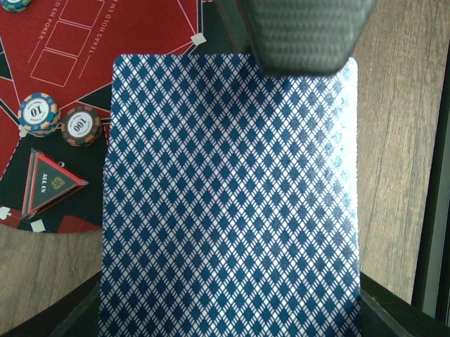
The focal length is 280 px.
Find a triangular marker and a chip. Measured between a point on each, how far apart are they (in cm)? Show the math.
Triangular marker: pixel (50, 182), depth ≈ 26.8 cm
Chip: pixel (81, 123), depth ≈ 26.7 cm
Offset across the image ≈ 6.6 cm
Depth offset = 26.8 - 26.7 = 0.1 cm
Straight-line distance = √(offset across the image² + depth offset²) = √(6.6² + 0.1²) = 6.6 cm
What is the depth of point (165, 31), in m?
0.29
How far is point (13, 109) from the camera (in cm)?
29.5
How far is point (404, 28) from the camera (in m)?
0.26
